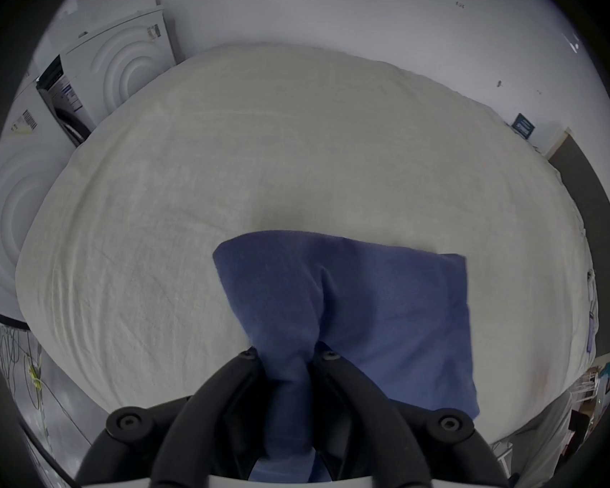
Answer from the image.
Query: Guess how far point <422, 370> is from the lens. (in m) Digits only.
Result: 0.154
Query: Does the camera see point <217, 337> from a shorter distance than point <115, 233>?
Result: Yep.
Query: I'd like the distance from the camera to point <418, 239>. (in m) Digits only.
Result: 0.221
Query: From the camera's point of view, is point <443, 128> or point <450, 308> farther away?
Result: point <443, 128>
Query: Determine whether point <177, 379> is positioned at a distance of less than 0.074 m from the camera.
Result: Nope.
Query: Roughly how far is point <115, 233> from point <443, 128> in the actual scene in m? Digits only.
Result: 0.633
